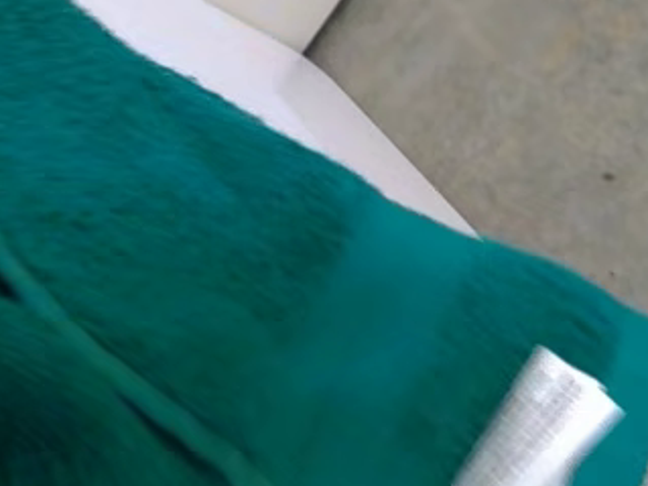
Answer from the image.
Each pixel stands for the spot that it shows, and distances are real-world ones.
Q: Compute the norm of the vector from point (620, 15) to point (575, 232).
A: The distance is about 172 millimetres.
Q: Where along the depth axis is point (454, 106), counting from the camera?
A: Roughly 696 millimetres.
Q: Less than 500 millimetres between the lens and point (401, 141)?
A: No
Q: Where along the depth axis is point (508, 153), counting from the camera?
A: 646 millimetres or so.
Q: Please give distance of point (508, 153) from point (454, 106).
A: Straight line: 78 millimetres.
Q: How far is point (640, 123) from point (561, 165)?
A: approx 66 millimetres
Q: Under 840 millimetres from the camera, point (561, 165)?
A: Yes
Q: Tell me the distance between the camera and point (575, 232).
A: Close to 592 millimetres.
